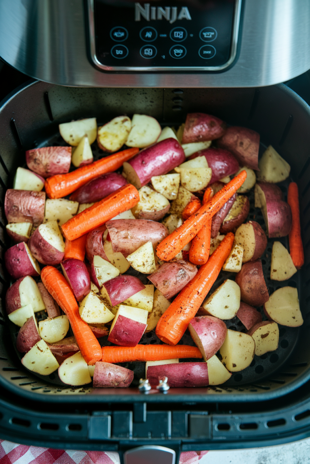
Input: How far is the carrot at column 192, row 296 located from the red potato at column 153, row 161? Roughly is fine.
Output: 10 centimetres
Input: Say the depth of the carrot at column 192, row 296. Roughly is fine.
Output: 29 centimetres
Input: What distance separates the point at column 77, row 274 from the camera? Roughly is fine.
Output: 29 centimetres
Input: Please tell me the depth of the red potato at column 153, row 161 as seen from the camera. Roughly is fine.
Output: 32 centimetres
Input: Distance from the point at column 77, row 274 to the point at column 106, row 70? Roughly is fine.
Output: 13 centimetres
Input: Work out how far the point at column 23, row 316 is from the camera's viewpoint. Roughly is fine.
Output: 29 centimetres
